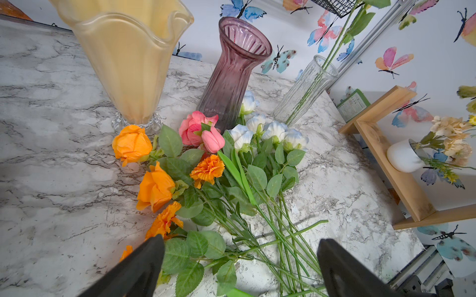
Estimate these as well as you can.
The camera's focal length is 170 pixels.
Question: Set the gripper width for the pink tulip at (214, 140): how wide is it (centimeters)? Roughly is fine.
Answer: 3 centimeters

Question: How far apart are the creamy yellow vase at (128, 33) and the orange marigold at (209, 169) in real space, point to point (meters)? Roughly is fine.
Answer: 0.19 meters

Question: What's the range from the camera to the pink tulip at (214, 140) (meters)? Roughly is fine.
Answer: 0.30 meters

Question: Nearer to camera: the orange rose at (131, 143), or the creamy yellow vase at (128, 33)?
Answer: the creamy yellow vase

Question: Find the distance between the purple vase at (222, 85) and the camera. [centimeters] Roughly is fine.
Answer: 32 centimeters

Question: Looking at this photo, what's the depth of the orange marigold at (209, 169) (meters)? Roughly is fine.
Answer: 0.28 meters

